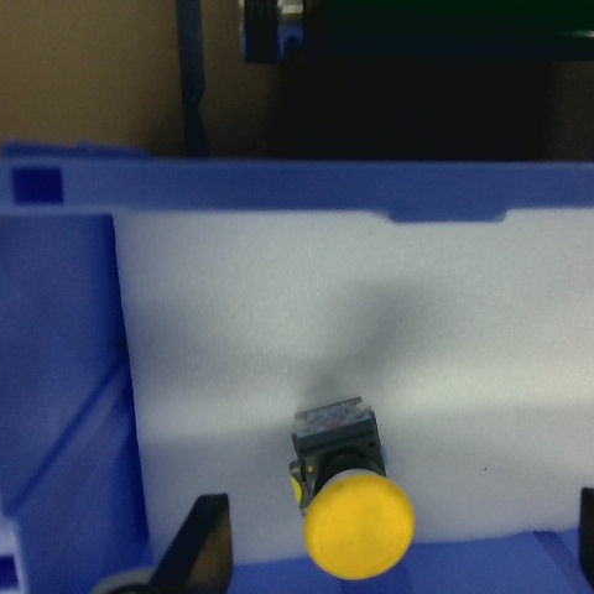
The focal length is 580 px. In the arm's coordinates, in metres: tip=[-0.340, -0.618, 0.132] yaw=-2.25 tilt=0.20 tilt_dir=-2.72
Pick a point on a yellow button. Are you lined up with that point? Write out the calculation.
Yellow button: pixel (360, 519)
Spot straight below the gripper: (343, 376)
Gap right in the picture ≈ -0.006 m (measured parallel to the ground, though from here the point appears right of the landing spot)
Gap up in the picture ≈ -0.024 m
Picture right, in the arm's axes = (cos(yaw), sin(yaw)) = (cos(-2.25), sin(-2.25)) = (-0.628, -0.778)
Picture up, in the arm's axes = (-sin(yaw), cos(yaw)) = (0.778, -0.628)
Move = gap right * picture right + gap up * picture up = -0.006 * (-0.628, -0.778) + (-0.024) * (0.778, -0.628) = (-0.015, 0.020) m
Target = tip + move = (-0.340, -0.618) + (-0.015, 0.020) = (-0.355, -0.598) m
Length of the move = sqrt((-0.015)^2 + 0.020^2) = 0.025 m
Lined up (within 0.02 m)? 0.025 >= 0.02, so no
